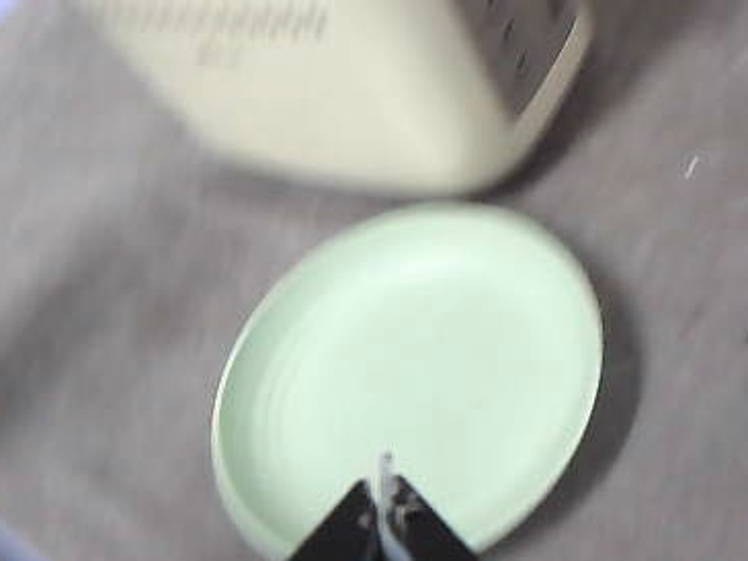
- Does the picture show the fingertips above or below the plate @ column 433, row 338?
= below
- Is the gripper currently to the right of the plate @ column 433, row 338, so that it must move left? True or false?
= false
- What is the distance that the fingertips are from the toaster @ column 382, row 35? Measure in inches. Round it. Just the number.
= 12
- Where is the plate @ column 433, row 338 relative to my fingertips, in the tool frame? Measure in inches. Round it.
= right by 1, down by 4 and forward by 12
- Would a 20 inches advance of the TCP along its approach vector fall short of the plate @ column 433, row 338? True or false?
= false
